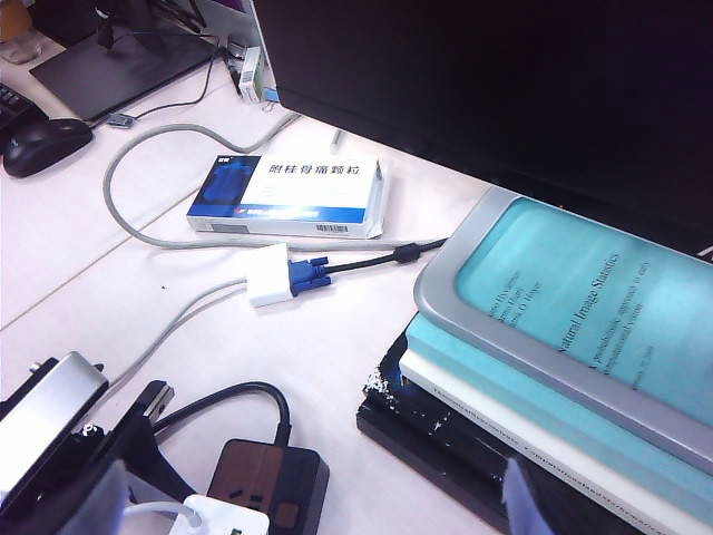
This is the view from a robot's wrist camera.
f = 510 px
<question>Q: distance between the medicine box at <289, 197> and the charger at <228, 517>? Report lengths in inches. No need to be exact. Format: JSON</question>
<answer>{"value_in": 13}</answer>
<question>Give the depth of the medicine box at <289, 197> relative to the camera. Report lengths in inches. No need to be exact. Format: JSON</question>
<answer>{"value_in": 21}</answer>
